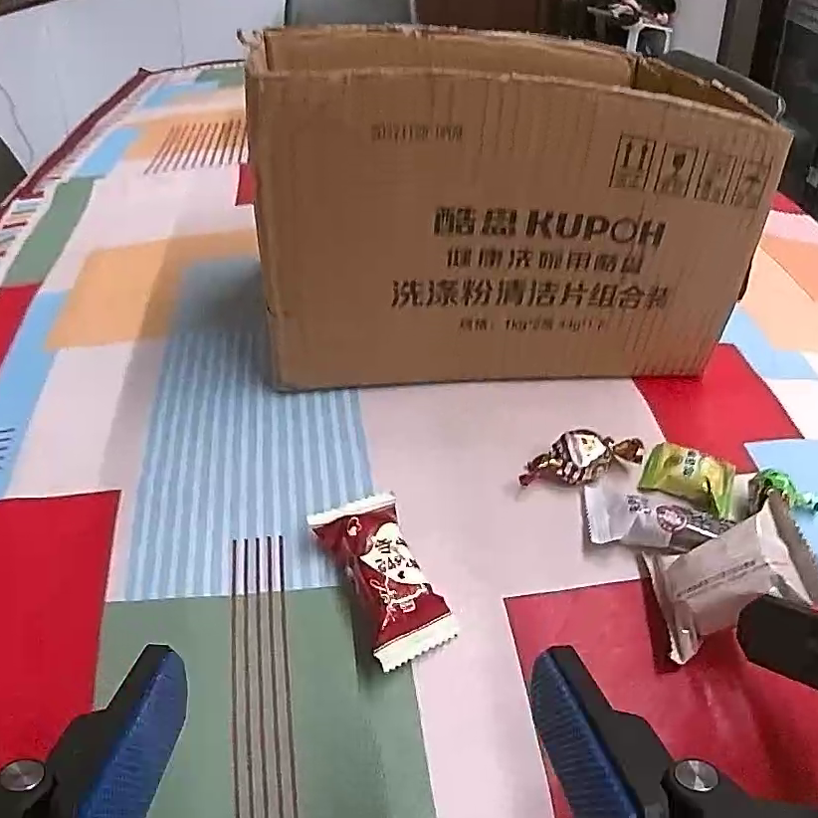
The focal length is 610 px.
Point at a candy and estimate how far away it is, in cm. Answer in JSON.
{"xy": [406, 613], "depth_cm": 19.1}
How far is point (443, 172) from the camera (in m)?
0.197
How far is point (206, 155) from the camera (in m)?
0.513
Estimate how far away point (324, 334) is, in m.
0.252
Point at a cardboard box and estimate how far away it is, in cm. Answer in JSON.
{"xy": [473, 204], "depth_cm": 20.8}
